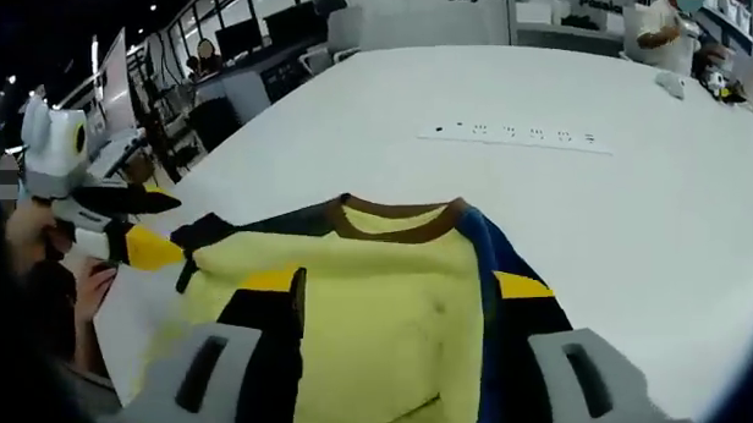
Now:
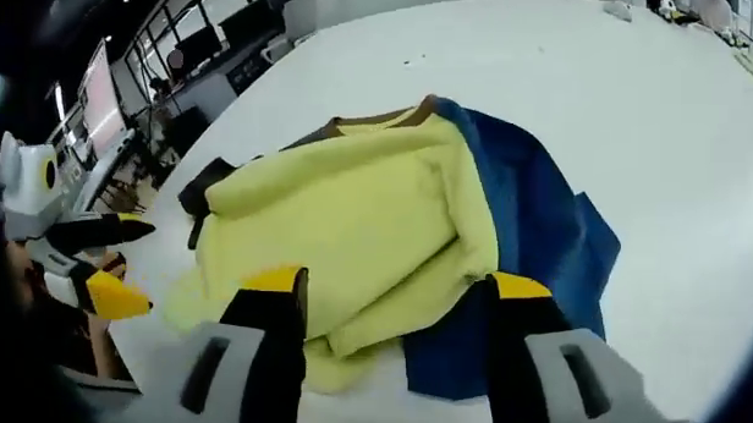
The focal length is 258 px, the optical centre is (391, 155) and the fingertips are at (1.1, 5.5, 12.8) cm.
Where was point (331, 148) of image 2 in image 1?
[321, 249]
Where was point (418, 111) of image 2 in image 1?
[438, 220]
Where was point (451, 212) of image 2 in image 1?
[441, 370]
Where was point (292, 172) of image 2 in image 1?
[281, 263]
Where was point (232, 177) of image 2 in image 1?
[221, 245]
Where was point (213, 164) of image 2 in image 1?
[206, 219]
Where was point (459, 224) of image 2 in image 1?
[444, 389]
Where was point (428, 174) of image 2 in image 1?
[429, 313]
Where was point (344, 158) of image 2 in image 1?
[338, 264]
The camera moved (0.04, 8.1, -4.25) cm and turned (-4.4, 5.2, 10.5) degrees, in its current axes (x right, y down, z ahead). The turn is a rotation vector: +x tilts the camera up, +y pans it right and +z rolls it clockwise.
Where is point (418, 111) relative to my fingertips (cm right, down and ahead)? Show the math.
In image 1: (438, 220)
Lens distortion: small
Without the rotation = (438, 220) rotated by (4.4, -5.2, -10.5) degrees = (423, 191)
Shift in y = 191 − 111 = 80 px
Pixels from centre = 191 − 155 = 36 px
Depth = (focal length × move down − pixels from centre × move ahead) / shift = (258 × 8.1 − 36 × (-4.25)) / 80 = (2089.8 − (-153)) / 80 = 2242.8 / 80 = 28.0 cm
Right of the camera = (x − centre x) × depth / focal length = (418 − 391) × 28.0 / 258 = 2.9 cm
Down from the camera = (y − centre y) × depth / focal length = (111 − 155) × 28.0 / 258 = -4.8 cm
From the fingertips = (right, down, depth) − fingertips = (2.9, -4.8, 28.0) − (1.1, 5.5, 12.8) = (1.8, -10.3, 15.2) cm
Would the fingertips close on that exact spot? no
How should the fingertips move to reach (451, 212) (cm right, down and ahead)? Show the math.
In image 1: (441, 370)
Lens distortion: too large to triangulate
Depth by eye ≈ 17.1 cm
Right of the camera ≈ 4.1 cm
Down from the camera ≈ 3.9 cm
From the fingertips = (right, down, depth) − fingertips = (4.1, 3.9, 17.1) − (1.1, 5.5, 12.8) = (3.0, -1.6, 4.3) cm
Would the fingertips close on that exact spot? no
